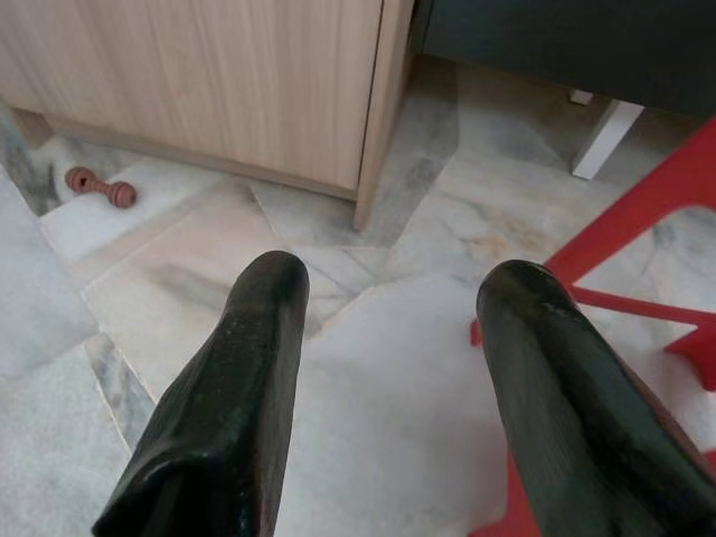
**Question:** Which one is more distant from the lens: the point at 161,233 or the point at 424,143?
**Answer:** point at 424,143

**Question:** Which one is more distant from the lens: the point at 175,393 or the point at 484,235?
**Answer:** point at 484,235

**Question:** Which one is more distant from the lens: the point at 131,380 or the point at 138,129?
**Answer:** point at 138,129

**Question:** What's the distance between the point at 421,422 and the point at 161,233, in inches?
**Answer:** 18.9

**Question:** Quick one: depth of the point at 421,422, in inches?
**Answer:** 23.1

